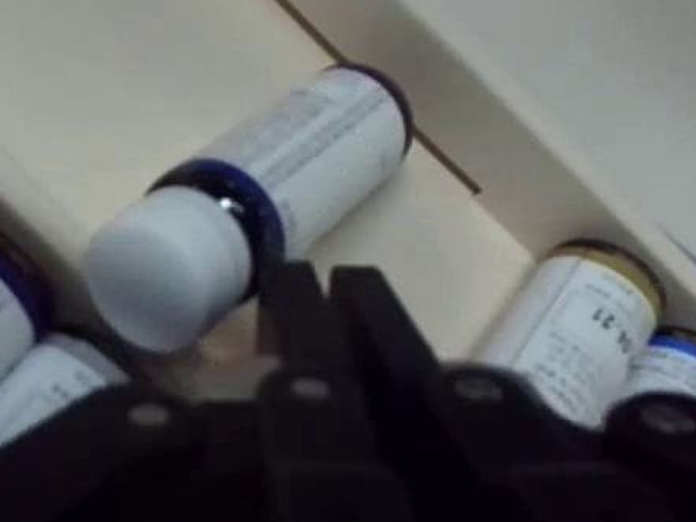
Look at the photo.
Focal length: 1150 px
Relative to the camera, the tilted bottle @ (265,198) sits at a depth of 189 mm.
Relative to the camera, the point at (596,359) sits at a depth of 222 mm.
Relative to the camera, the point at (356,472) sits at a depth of 107 mm.
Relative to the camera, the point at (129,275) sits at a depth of 169 mm.
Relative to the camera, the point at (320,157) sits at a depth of 204 mm.
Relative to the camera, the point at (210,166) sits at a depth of 189 mm.
